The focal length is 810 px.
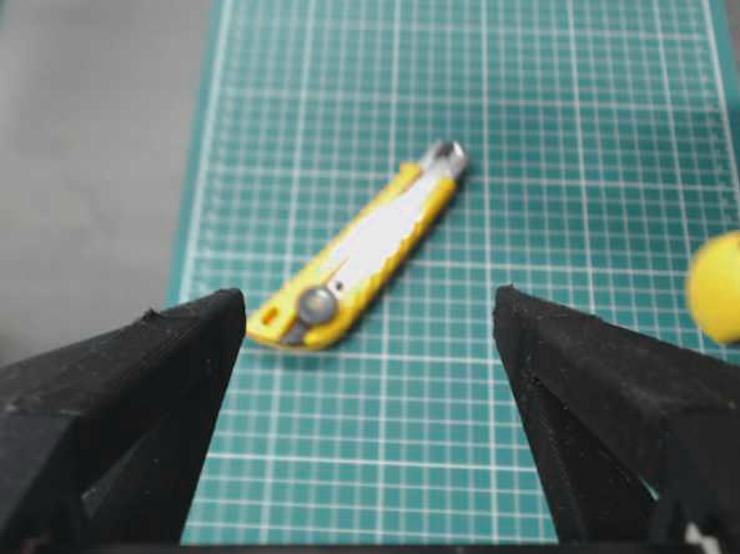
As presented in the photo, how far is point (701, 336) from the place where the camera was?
37.6 cm

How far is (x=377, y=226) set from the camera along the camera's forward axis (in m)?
0.386

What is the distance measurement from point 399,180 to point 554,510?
0.940 ft

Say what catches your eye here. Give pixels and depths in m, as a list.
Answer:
- cutter (366,245): 0.381 m

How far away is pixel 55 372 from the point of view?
0.093m

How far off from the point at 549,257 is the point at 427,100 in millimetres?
106

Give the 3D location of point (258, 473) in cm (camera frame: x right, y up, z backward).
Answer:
(-4.8, -8.5, -35.1)

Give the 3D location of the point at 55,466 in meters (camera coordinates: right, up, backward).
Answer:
(-0.030, -0.018, -0.077)

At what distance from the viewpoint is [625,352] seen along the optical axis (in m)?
0.113

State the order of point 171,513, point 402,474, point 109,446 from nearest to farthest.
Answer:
point 109,446, point 171,513, point 402,474

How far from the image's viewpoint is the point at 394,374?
0.368 metres

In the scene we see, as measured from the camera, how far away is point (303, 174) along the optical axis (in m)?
0.408

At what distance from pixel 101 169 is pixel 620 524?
34.9cm

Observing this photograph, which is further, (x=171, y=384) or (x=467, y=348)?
(x=467, y=348)

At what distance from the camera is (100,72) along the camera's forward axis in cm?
43.0

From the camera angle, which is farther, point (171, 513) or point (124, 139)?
point (124, 139)

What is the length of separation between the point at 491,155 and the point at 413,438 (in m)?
0.151

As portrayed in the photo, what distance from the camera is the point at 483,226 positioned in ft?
1.306
